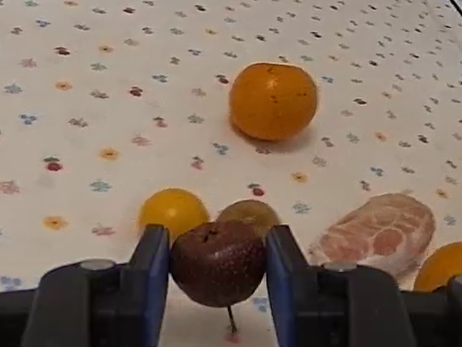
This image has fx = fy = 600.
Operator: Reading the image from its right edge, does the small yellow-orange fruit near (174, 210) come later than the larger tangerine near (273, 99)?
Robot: Yes.
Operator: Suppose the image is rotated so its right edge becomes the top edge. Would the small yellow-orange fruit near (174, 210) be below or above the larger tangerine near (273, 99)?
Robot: Below.
